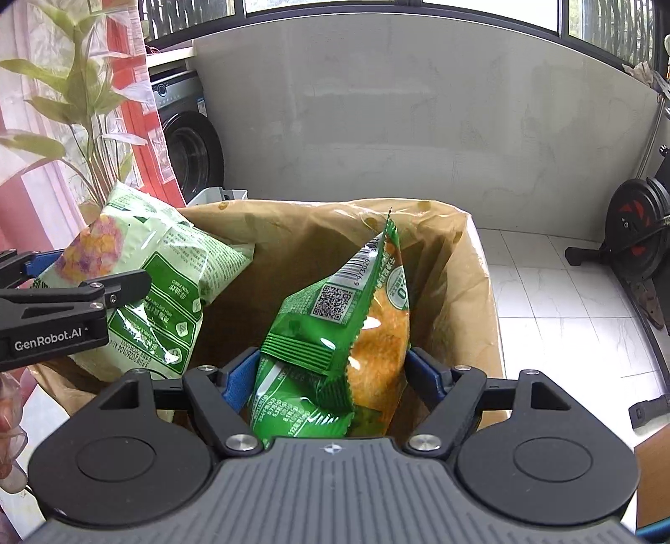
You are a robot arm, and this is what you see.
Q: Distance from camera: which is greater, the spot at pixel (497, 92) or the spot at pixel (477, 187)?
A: The spot at pixel (477, 187).
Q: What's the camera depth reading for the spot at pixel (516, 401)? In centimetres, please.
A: 6.8cm.
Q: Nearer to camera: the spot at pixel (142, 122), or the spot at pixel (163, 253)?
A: The spot at pixel (163, 253).
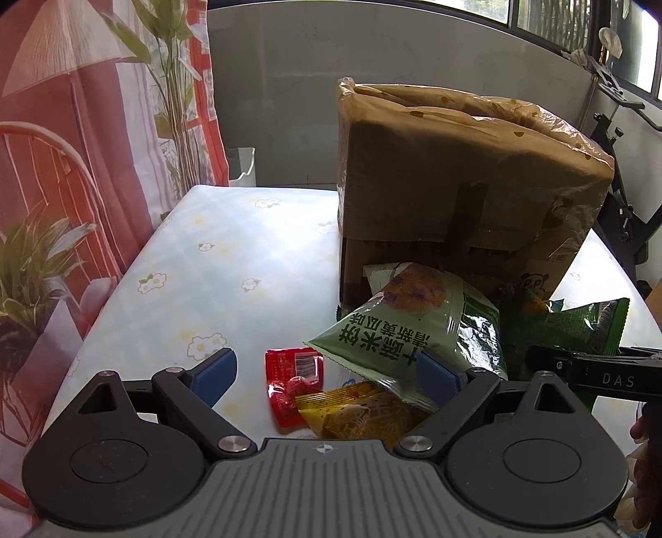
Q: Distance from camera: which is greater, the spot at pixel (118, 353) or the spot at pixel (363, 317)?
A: The spot at pixel (118, 353).
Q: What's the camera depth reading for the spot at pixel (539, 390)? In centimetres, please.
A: 7.4cm.
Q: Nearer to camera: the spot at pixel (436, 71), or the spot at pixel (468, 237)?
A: The spot at pixel (468, 237).
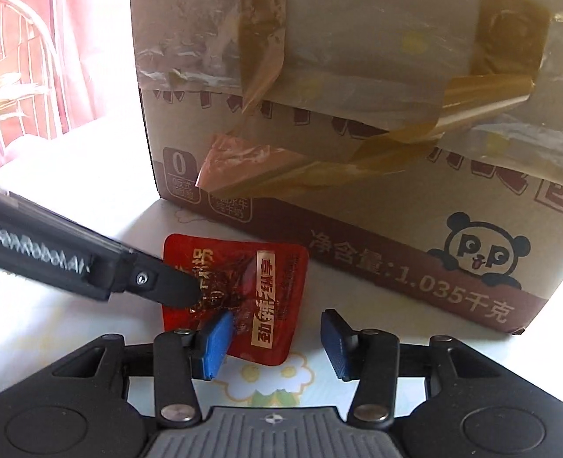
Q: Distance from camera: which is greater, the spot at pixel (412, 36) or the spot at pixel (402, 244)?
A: The spot at pixel (402, 244).
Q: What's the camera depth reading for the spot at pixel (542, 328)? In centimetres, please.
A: 15.7cm.
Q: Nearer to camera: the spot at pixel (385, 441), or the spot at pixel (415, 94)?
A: The spot at pixel (385, 441).
